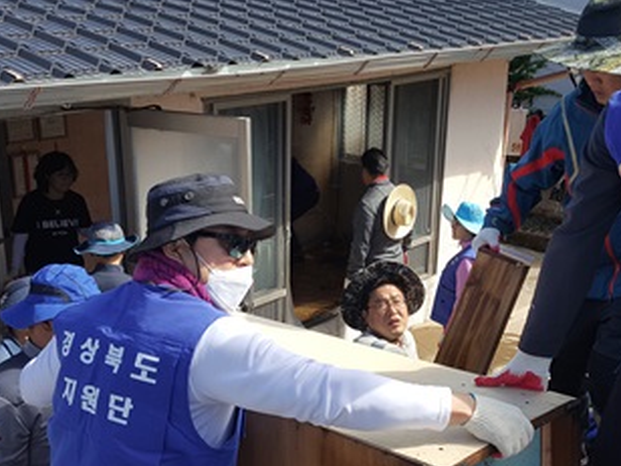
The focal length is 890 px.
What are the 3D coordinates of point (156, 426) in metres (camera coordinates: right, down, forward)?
(-0.35, 0.45, 2.04)

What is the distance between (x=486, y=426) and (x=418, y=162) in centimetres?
628

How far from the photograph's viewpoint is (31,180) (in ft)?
24.4

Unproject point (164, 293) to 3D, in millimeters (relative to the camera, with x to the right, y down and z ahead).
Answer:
(-348, 145, 2131)

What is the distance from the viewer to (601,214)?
252 centimetres

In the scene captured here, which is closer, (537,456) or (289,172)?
(537,456)

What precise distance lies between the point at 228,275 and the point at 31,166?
18.3ft

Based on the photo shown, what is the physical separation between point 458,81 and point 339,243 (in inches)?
118

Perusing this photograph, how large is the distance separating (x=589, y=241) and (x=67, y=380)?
148cm

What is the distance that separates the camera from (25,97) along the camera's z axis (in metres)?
4.03

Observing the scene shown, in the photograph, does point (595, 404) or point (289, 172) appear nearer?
point (595, 404)

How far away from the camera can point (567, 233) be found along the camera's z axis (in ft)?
8.35

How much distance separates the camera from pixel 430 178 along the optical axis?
8146 mm

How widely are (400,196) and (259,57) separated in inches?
88.4

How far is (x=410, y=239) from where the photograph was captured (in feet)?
26.6

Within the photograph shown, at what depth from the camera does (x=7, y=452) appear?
3.10 metres

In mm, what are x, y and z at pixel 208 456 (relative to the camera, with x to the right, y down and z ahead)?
(-244, 537, 2118)

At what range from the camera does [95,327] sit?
216 centimetres

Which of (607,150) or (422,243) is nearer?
(607,150)

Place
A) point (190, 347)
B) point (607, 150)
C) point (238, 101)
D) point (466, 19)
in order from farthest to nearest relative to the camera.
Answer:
point (466, 19), point (238, 101), point (607, 150), point (190, 347)

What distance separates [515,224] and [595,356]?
62 centimetres

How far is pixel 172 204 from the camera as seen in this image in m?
2.20

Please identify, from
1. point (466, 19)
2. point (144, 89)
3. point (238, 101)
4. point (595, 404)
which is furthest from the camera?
point (466, 19)
